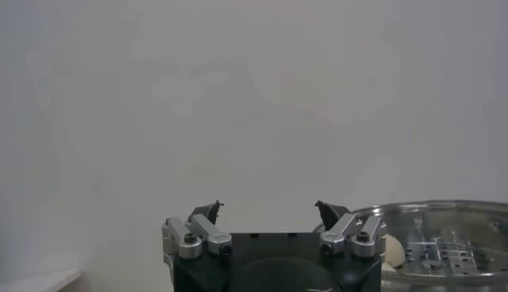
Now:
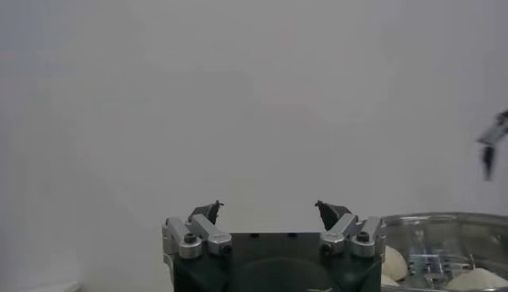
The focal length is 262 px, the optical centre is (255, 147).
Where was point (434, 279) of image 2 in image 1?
[432, 266]
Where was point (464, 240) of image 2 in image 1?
[463, 228]
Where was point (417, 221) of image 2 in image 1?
[416, 209]
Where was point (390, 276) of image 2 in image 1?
[388, 263]
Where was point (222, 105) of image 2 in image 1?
[220, 93]
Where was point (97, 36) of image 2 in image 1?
[90, 23]
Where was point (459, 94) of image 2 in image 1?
[462, 81]
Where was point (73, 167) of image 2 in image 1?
[70, 156]
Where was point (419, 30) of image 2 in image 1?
[422, 14]
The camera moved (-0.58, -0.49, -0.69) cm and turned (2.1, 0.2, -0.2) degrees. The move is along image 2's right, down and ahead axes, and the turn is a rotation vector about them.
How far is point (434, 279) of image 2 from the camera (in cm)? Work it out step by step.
Match in image 1: (432, 266)
Lens distortion: small
Corrected for the turn = (432, 266) rotated by (-2.1, -0.2, 0.2) degrees = (433, 278)
Parallax in x = 433 - 434 = -1 px, too small to triangulate
Estimated depth ≈ 38.5 cm
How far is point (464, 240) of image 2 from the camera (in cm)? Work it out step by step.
Match in image 1: (463, 228)
Lens distortion: small
Corrected for the turn = (463, 228) rotated by (-2.1, -0.2, 0.2) degrees = (464, 239)
Parallax in y = 239 - 240 = -1 px, too small to triangulate
Estimated depth ≈ 41.3 cm
